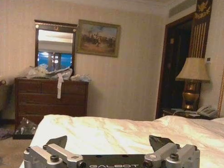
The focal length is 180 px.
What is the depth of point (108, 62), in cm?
359.0
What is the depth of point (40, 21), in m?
3.16
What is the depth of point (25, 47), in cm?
325.7
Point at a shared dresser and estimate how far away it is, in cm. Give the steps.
Position in the image: (51, 97)
Edges: (15, 103), (86, 103)
Size in pixels = 86 − 15 = 71 px
Real size ≈ 116.7 cm
Depth = focal length × real size ÷ size in pixels = 180 × 116.7 ÷ 71 = 295.9 cm
